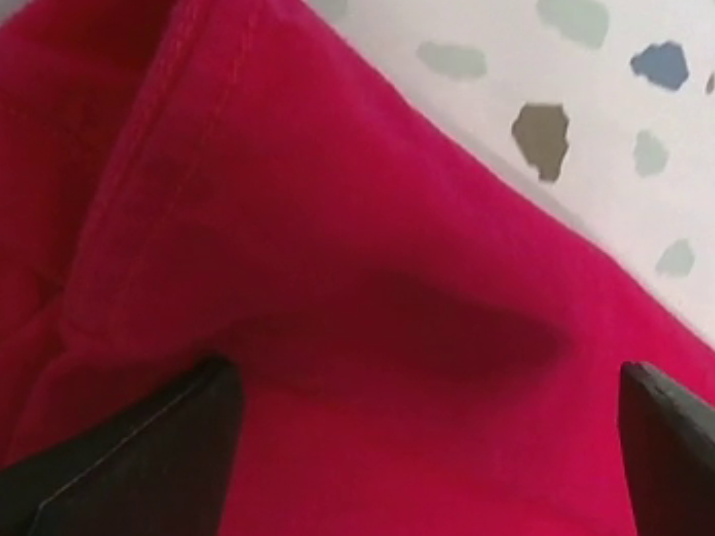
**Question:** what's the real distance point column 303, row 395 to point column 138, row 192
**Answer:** 5.6 cm or so.

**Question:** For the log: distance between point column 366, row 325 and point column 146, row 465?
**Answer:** Around 5.9 cm, point to point.

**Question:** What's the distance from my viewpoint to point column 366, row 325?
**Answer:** Point column 366, row 325 sits about 16.0 cm away.

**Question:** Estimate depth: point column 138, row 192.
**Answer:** The camera is 13.0 cm from point column 138, row 192.

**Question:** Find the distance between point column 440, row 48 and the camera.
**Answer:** Somewhere near 15.8 cm.

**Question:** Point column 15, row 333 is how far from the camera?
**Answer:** Looks like 13.6 cm.

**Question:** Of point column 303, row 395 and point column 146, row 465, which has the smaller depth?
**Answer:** Point column 146, row 465, I think.

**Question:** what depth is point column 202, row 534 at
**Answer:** That's 13.4 cm.

